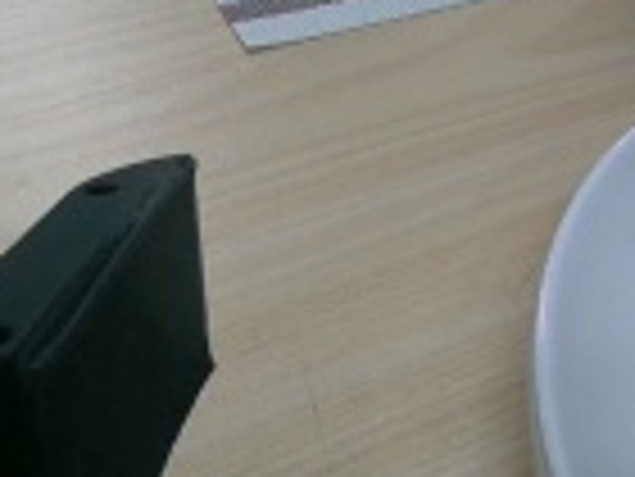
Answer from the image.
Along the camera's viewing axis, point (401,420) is 17.8 cm out.
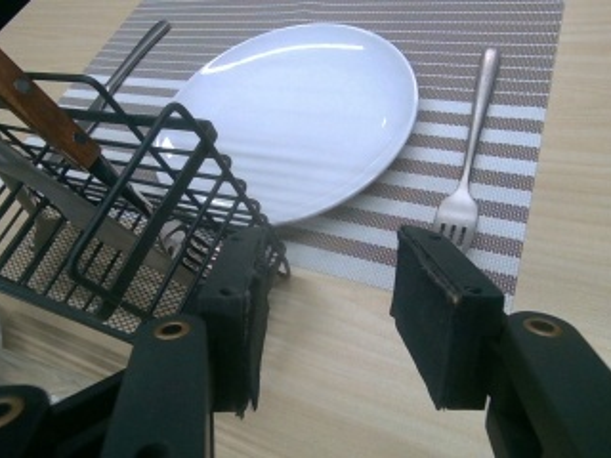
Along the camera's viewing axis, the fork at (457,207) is 24.8 cm out.
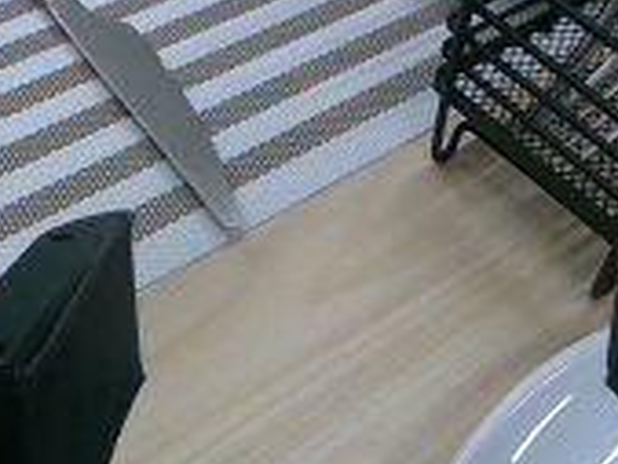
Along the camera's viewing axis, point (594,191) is 20.6 cm out.
